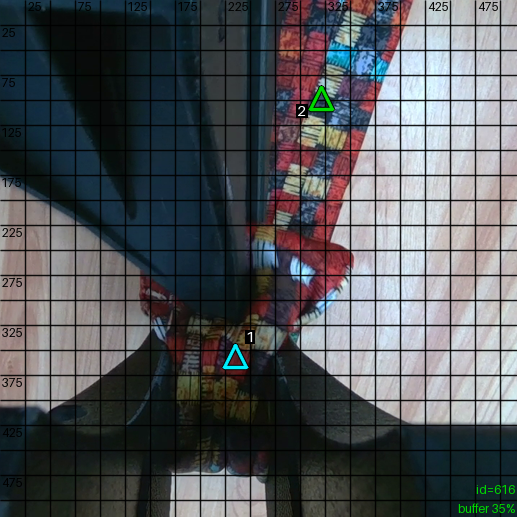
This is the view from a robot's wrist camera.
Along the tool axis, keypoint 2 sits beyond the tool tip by 25 mm.
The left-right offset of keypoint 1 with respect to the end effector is 3 mm to the right.
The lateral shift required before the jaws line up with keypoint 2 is 24 mm to the right.
